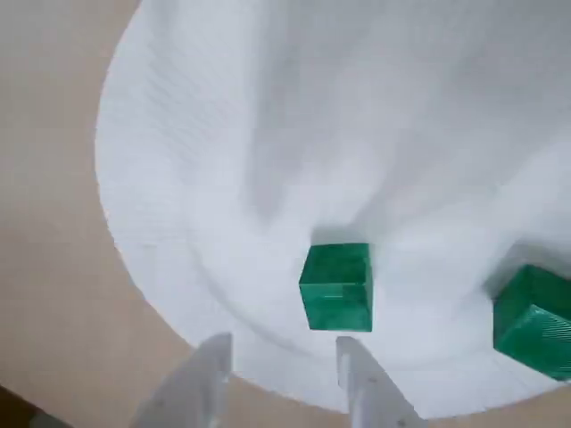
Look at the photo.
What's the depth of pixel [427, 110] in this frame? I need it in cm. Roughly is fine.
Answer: That's 9 cm.
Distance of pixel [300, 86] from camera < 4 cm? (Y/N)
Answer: N.
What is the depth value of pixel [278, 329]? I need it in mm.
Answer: I'd say 153 mm.
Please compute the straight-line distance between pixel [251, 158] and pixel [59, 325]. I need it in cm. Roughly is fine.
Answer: Just about 19 cm.
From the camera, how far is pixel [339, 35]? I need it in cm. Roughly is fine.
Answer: Somewhere near 8 cm.
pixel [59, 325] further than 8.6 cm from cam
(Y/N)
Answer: Y.
